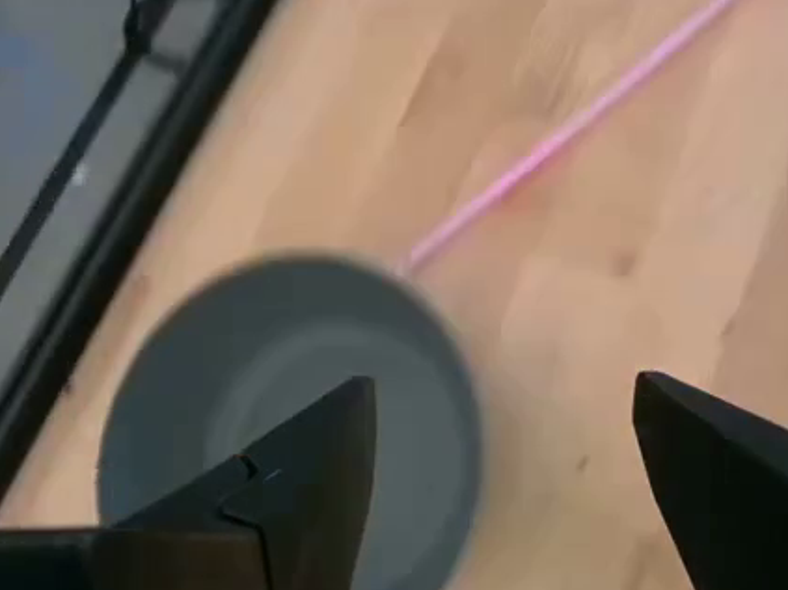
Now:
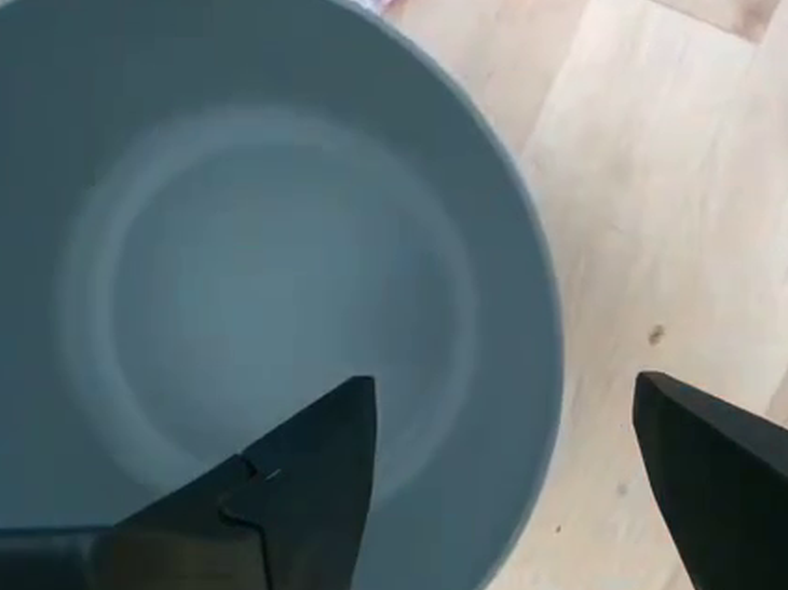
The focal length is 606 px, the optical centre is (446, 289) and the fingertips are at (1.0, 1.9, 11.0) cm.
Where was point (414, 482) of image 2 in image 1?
[397, 585]
